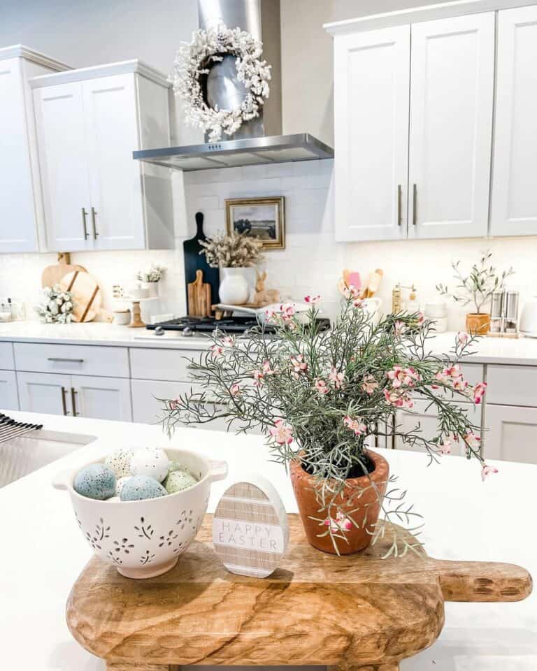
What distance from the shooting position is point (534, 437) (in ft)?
7.55

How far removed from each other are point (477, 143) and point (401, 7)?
929 mm

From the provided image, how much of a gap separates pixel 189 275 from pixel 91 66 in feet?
4.79

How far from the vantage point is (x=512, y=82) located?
245 centimetres

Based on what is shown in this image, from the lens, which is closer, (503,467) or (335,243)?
(503,467)

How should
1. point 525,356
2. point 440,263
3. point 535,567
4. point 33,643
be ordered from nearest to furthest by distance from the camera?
1. point 33,643
2. point 535,567
3. point 525,356
4. point 440,263

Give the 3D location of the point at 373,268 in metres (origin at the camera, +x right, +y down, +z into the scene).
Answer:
(0.58, -0.38, 3.10)

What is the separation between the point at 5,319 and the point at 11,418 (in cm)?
250

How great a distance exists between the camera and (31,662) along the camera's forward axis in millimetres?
680

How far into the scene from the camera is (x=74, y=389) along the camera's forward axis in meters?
3.10

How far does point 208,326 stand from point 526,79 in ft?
6.15

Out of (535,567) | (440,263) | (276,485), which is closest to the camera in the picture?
(535,567)

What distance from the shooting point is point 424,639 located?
2.10 ft

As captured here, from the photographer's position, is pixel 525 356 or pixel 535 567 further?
pixel 525 356

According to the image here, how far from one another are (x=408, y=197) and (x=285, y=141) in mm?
646

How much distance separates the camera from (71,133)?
3.23m

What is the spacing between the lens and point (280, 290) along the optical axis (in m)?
3.30

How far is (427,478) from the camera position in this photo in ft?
3.80

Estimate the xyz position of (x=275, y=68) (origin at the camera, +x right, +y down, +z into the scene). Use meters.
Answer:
(0.04, -1.47, 3.05)

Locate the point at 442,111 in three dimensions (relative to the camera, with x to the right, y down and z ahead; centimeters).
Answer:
(80, -103, 256)

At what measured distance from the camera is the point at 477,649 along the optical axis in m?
0.70

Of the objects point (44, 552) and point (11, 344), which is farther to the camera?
point (11, 344)

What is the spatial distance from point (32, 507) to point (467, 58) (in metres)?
2.50
